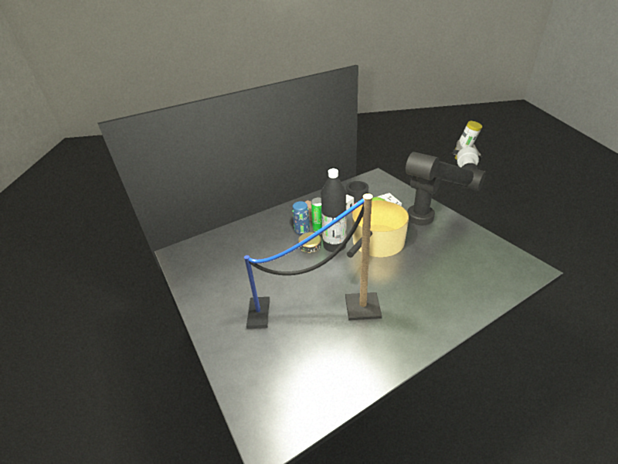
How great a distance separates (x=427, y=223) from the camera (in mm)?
1433

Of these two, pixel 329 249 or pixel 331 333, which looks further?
pixel 329 249

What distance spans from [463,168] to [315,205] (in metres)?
0.586

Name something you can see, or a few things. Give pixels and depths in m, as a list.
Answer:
- pot (382, 221): 1.439 m
- bottle (469, 135): 1.608 m

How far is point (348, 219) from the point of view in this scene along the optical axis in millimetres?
1501

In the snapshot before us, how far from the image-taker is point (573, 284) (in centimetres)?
208.7

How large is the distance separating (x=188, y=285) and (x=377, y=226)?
74.2 centimetres

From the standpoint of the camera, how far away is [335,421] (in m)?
0.858

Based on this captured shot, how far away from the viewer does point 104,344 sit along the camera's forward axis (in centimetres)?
194.7

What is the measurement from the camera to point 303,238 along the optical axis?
136.0cm

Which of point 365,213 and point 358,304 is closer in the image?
point 365,213

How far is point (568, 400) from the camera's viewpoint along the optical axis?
1.568 meters

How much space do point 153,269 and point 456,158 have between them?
1.952m

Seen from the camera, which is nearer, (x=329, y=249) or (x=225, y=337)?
(x=225, y=337)

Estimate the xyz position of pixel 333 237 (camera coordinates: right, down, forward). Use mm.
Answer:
(87, 21, 1299)

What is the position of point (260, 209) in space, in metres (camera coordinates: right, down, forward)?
(-0.242, -0.114, 1.822)

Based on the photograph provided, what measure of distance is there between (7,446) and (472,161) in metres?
2.314

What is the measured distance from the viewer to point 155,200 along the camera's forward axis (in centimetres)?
151.4
